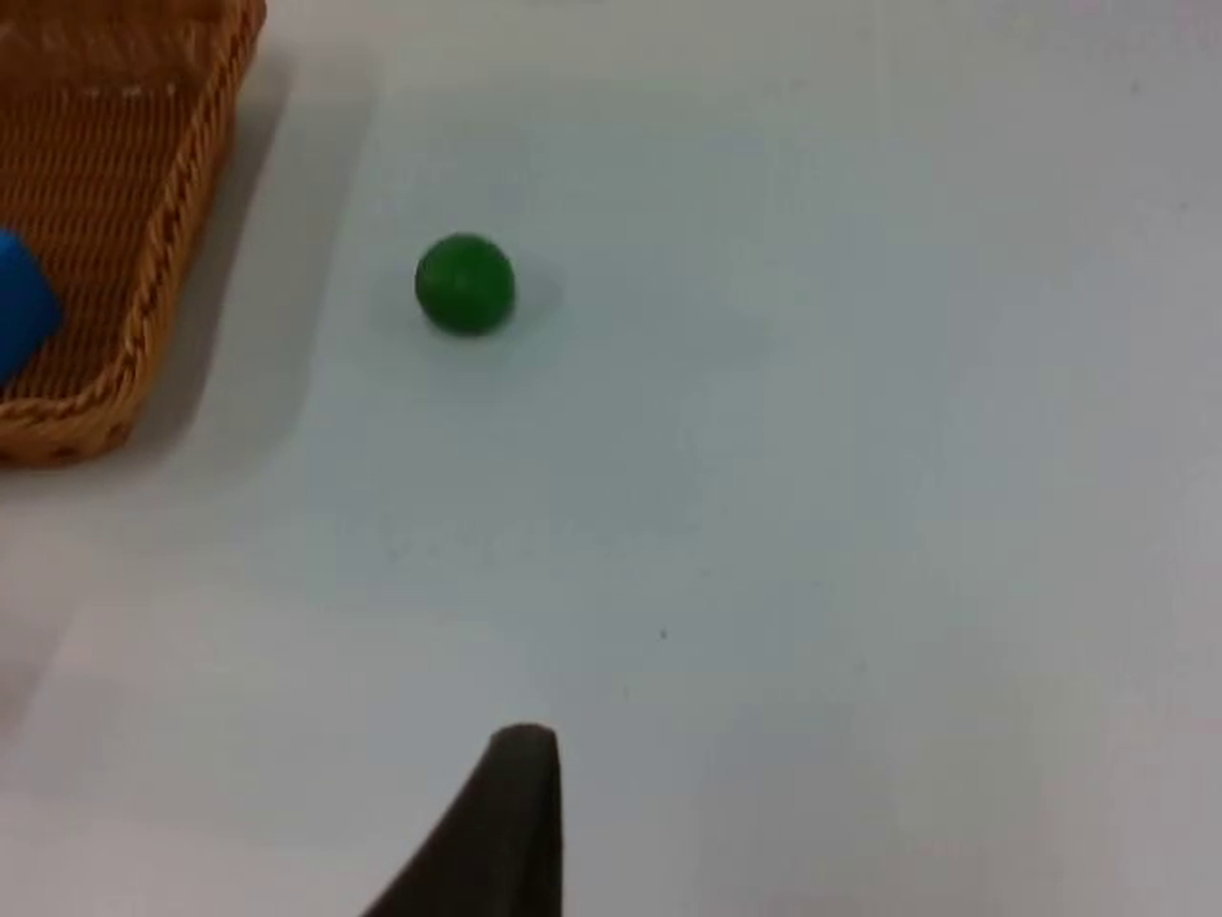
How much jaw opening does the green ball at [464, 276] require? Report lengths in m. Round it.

Edge to edge, the green ball at [464, 276] spans 0.04 m.

